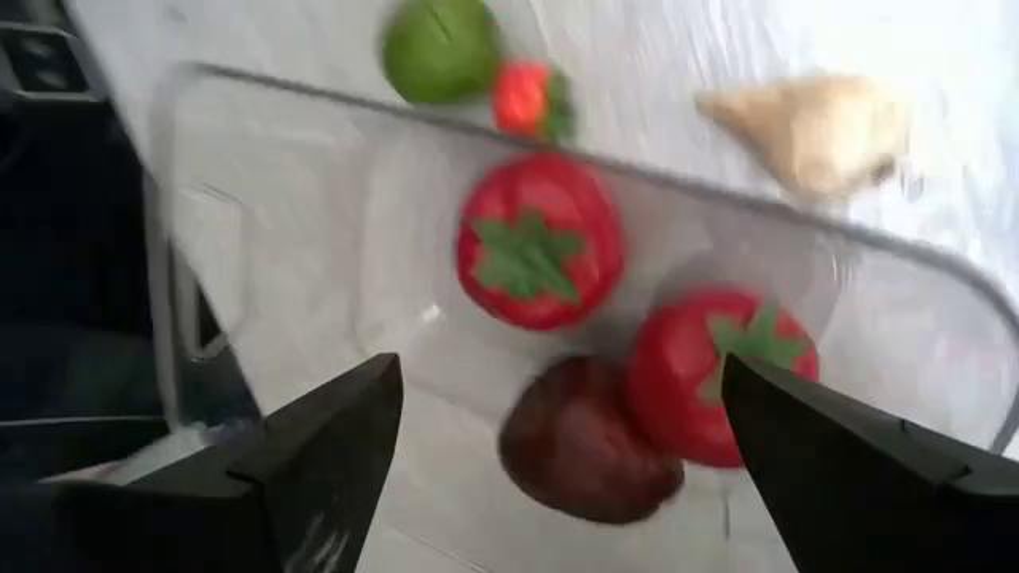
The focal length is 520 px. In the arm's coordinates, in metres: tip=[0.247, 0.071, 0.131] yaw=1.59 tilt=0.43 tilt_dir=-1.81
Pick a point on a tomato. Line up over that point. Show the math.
Tomato: at (570, 263)
Where the gripper would land: (666, 264)
Error right in the image ≈ -0.022 m
Error up in the image ≈ 0.010 m
Image right, in the arm's axes = (cos(yaw), sin(yaw)) = (cos(1.59), sin(1.59)) = (-0.019, 1.000)
Image up, in the arm's axes = (-sin(yaw), cos(yaw)) = (-1.000, -0.019)
Move = error right × image right + error up × image up = -0.022 × (-0.019, 1.000) + 0.010 × (-1.000, -0.019) = (-0.010, -0.022) m
New position = tip + move = (0.247, 0.071) + (-0.010, -0.022) = (0.237, 0.049) m
Length of the move = √((-0.010)² + (-0.022)²) = 0.024 m
Lined up before the move (within 0.02 m)? 0.024 ≥ 0.02, so no
